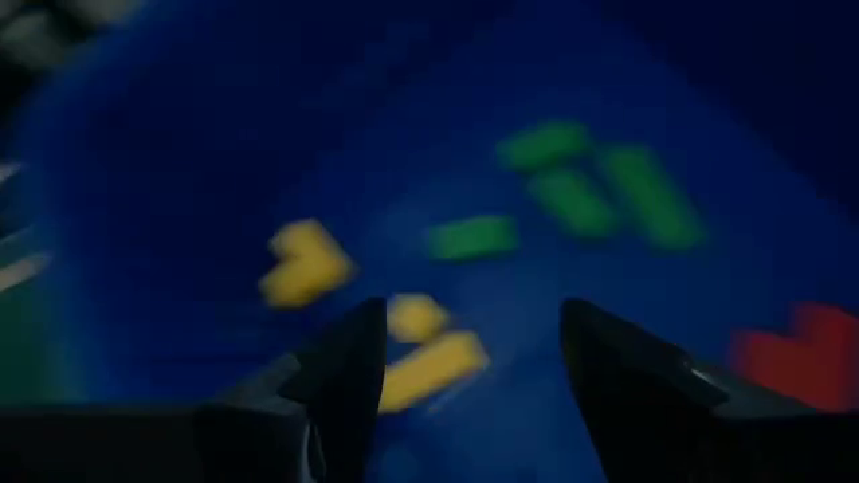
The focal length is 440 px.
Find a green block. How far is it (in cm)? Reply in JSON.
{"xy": [478, 236], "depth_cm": 37.2}
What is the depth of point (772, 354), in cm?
29.4
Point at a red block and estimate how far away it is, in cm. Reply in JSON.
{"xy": [803, 366], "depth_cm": 28.6}
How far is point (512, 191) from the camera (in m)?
0.39
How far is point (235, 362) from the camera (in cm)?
27.4
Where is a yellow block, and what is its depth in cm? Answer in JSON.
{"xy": [451, 357], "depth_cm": 34.9}
